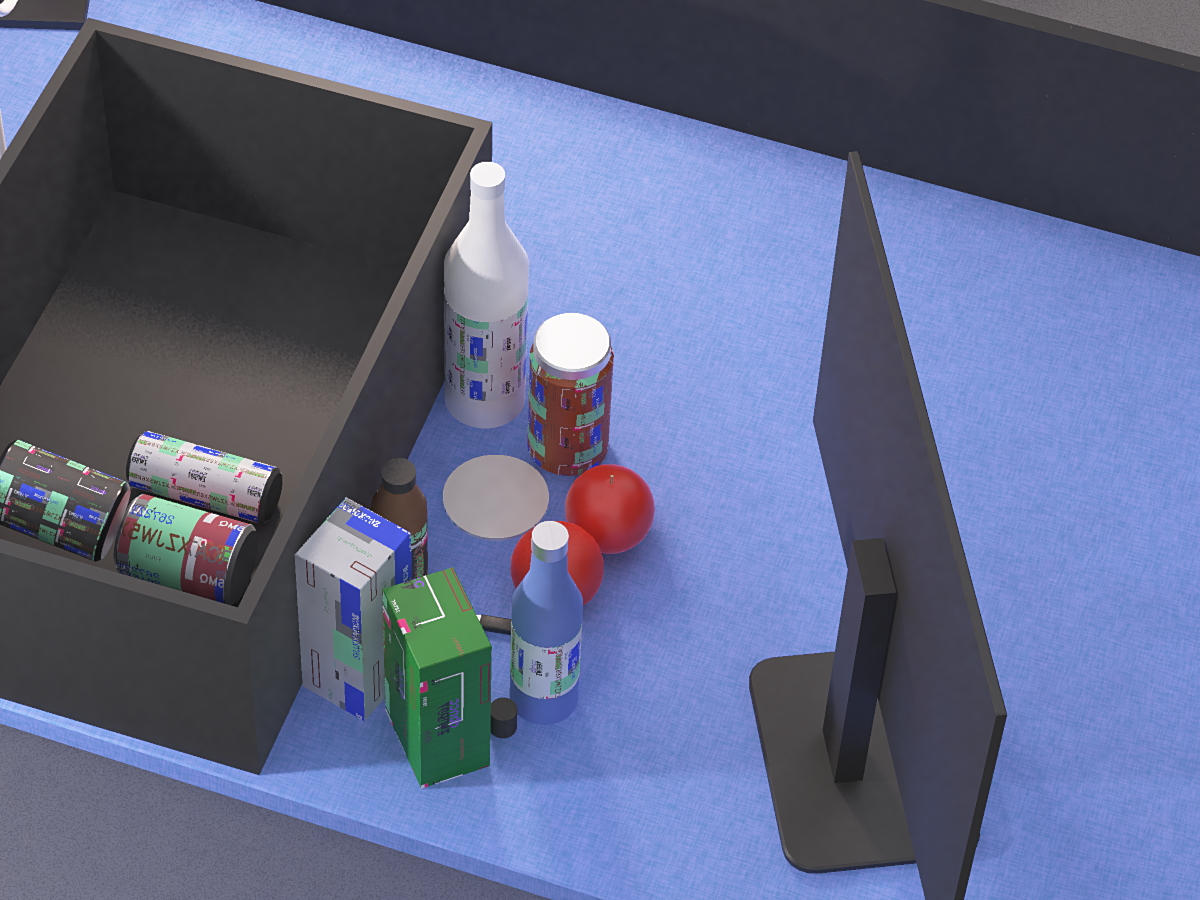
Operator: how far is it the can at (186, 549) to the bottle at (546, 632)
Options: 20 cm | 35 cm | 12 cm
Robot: 35 cm
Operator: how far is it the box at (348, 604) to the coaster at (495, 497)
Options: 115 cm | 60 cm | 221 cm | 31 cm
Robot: 31 cm
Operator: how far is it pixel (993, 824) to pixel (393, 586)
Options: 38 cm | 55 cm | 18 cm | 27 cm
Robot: 55 cm
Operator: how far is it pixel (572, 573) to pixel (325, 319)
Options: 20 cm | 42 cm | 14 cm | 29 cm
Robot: 42 cm
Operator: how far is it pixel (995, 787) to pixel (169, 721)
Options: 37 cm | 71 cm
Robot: 71 cm
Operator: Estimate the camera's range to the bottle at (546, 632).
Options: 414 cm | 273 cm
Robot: 273 cm
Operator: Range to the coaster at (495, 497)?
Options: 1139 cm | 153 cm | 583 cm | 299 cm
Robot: 299 cm
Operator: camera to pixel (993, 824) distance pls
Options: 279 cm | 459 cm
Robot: 279 cm
